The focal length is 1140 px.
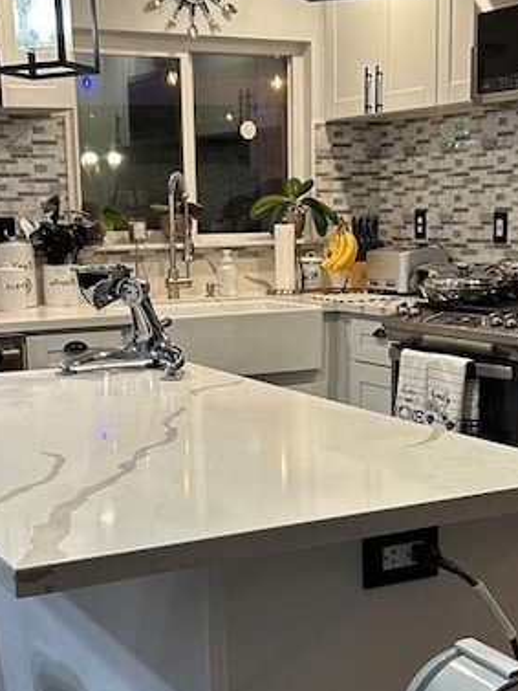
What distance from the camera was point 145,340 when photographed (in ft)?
9.89

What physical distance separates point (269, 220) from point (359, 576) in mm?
3982

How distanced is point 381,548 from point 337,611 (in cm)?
11

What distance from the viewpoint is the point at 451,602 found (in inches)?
68.1

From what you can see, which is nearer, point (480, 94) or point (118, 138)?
point (480, 94)

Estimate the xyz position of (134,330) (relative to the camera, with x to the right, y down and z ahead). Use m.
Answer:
(-0.33, -0.04, 3.04)

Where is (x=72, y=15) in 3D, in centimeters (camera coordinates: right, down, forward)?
(-43, -76, 269)

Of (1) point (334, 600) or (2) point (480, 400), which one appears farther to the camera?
(2) point (480, 400)

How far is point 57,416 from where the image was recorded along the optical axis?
7.66 feet

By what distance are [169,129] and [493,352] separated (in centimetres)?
208

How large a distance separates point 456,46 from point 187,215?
4.44 feet

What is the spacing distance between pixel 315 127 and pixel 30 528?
167 inches

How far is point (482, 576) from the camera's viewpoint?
1.73 metres

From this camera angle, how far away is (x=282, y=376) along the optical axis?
4883 millimetres

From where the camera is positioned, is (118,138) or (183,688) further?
(118,138)

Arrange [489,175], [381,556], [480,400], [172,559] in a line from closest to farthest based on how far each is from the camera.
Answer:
[172,559] → [381,556] → [480,400] → [489,175]

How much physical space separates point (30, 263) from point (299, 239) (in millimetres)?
1382

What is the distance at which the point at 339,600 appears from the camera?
1.62 metres

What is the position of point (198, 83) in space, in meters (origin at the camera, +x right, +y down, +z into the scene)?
(-0.28, -1.19, 5.31)

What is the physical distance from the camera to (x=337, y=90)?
5.34 meters

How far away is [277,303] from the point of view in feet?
16.3

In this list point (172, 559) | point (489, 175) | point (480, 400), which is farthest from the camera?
point (489, 175)

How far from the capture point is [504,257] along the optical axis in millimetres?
4781
